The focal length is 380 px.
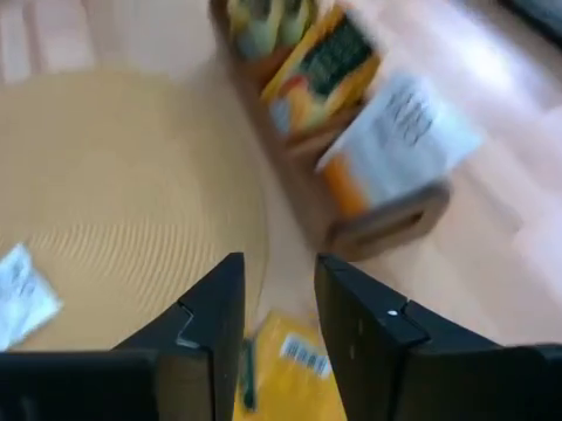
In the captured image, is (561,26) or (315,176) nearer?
(315,176)

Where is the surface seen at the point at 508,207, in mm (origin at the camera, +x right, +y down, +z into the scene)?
(154, -2, 270)

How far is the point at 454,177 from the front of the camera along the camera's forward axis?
28.3 centimetres

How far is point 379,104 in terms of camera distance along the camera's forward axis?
9.41 inches

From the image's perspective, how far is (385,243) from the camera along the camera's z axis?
0.245 meters

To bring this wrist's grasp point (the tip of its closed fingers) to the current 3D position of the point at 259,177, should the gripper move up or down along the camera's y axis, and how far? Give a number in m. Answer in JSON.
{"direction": "up", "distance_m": 0.044}

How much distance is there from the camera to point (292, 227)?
27.1 centimetres

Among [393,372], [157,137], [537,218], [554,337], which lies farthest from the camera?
[157,137]

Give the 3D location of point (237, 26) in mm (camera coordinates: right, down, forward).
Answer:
(-36, -152, 310)

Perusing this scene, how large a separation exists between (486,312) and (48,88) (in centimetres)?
41.1

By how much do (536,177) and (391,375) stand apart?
0.887 ft

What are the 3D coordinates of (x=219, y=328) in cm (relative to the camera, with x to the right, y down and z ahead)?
(-1.0, 2.0, 6.4)

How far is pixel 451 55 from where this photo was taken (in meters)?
0.337

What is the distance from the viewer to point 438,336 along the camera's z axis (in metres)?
0.066

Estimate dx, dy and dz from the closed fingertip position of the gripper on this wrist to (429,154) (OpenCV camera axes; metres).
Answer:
(0.078, -0.048, 0.102)

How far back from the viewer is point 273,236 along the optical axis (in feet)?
0.882

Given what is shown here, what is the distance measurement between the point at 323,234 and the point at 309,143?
0.076 m

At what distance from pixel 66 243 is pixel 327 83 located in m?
0.223

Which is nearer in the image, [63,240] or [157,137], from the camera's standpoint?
[63,240]

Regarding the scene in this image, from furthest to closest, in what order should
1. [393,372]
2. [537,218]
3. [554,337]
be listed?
[537,218] > [554,337] > [393,372]

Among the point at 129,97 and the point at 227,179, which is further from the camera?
the point at 129,97

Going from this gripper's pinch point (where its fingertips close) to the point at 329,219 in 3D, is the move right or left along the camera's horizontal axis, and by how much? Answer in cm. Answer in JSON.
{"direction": "right", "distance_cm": 2.5}

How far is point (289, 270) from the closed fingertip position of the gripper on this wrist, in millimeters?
149

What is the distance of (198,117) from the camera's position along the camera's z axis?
1.059 ft

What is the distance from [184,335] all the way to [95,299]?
0.226 metres

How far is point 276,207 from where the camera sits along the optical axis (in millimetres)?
279

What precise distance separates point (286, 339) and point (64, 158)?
0.238 m
